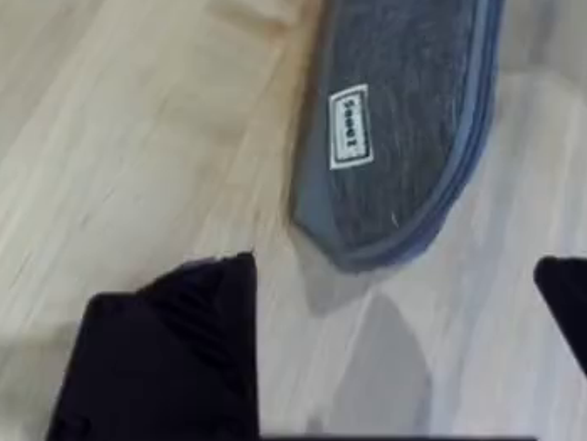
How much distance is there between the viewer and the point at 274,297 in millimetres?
294

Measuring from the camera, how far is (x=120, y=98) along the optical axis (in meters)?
0.292

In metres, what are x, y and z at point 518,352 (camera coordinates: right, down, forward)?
(0.121, 0.071, 0.339)

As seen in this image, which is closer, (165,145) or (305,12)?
(165,145)

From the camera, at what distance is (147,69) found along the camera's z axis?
302 millimetres

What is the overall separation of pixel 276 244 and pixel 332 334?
51 millimetres

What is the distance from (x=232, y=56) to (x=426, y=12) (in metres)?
0.100

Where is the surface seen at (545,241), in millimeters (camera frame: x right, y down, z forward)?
(147, 12, 367)

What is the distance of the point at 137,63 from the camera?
30.1 cm

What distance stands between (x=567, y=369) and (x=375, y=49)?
0.205 metres

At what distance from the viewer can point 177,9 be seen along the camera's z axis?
0.318 m

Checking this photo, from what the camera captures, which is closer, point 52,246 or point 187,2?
point 52,246

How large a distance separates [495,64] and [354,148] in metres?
0.069

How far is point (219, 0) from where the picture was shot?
0.329 metres

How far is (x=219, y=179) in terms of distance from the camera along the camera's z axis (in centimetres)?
30.0

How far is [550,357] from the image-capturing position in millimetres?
345

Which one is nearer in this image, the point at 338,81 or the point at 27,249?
the point at 27,249

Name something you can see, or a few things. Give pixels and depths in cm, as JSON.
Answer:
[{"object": "small white label", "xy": [352, 128], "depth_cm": 28.6}]
